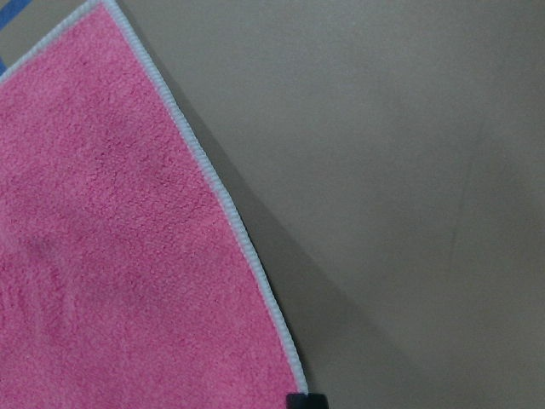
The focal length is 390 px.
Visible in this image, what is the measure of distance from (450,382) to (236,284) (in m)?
0.106

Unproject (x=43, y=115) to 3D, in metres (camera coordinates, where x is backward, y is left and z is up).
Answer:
(-0.218, 0.127, 0.049)

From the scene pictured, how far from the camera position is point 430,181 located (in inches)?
6.93

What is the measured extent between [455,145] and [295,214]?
78 mm

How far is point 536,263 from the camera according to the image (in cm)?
16.6

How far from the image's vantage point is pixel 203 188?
0.196m

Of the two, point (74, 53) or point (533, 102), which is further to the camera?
point (74, 53)

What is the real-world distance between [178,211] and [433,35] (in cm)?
14.6

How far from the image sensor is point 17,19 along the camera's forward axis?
22.6 centimetres

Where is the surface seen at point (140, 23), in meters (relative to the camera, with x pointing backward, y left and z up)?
(-0.209, 0.071, 0.096)

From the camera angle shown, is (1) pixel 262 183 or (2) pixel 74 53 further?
(2) pixel 74 53

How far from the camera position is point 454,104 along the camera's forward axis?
0.174m

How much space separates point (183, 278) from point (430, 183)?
127 millimetres

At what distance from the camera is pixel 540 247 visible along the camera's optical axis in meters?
0.166

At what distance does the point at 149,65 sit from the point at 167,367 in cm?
15.6

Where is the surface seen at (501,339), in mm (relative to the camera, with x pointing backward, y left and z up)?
(-169, -99, -59)

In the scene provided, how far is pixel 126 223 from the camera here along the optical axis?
8.07 inches

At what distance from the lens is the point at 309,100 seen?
18.9 cm

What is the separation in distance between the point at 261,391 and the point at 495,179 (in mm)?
145

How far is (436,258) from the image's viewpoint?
175mm

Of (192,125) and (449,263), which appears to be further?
(192,125)
